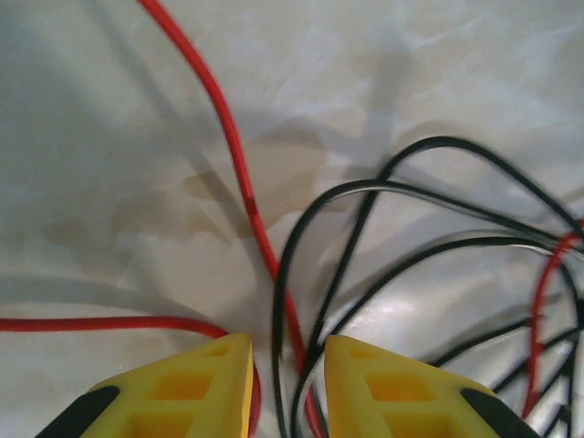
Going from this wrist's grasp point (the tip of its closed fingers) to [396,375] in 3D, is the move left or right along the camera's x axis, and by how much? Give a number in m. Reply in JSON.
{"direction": "right", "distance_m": 0.021}

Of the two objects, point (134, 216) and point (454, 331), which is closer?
point (134, 216)

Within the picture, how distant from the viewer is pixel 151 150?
0.09 meters

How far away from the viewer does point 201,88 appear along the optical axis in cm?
9.1

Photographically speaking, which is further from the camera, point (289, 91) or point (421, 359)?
point (421, 359)

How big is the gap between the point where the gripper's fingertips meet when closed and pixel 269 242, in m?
0.03

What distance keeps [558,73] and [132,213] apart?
0.14 m

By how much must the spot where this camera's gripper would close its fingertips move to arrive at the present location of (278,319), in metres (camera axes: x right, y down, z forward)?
(-0.003, -0.006, 0.011)

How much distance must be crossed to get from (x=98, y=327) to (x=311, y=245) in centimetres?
6.2

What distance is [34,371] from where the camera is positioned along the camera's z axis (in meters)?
0.10

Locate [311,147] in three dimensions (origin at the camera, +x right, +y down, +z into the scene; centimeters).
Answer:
(0.7, -2.1, 10.0)

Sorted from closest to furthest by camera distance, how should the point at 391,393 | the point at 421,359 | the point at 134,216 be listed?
the point at 391,393 < the point at 134,216 < the point at 421,359

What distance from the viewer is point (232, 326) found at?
10.4 cm

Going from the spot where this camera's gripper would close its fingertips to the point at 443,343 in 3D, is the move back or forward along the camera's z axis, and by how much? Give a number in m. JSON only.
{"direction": "forward", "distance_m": 0.028}

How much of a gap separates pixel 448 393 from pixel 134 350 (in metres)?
0.08

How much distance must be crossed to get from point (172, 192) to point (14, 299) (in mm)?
48

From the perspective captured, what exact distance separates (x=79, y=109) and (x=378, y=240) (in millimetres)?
88

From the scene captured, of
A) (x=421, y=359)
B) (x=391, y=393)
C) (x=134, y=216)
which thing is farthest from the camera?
(x=421, y=359)

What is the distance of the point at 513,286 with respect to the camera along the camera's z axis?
0.12 meters

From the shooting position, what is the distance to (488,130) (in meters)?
0.11

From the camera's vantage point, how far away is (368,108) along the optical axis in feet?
0.33

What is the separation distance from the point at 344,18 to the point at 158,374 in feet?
0.32

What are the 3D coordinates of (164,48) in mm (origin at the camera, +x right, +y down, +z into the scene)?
(-30, -43, 88)

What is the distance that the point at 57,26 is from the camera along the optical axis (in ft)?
0.27

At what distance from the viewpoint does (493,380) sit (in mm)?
130

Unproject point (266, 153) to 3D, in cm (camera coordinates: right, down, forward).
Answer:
(-0.5, -1.9, 9.8)
